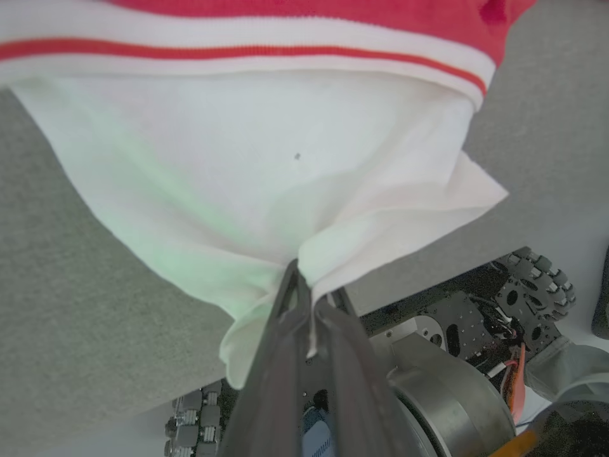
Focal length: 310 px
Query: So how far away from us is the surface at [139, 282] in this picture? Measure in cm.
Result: around 12.9 centimetres
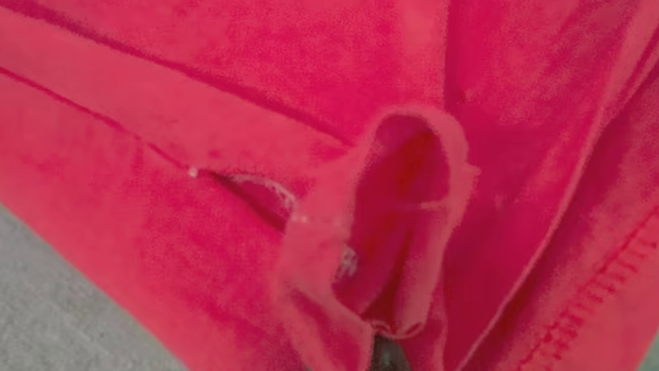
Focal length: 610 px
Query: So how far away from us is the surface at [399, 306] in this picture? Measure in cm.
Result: around 9.6 centimetres
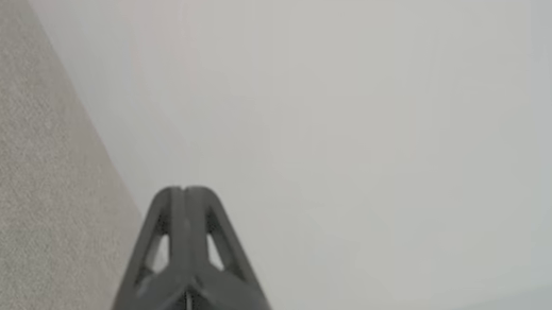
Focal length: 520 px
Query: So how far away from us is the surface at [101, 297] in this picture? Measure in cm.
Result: around 33.5 centimetres
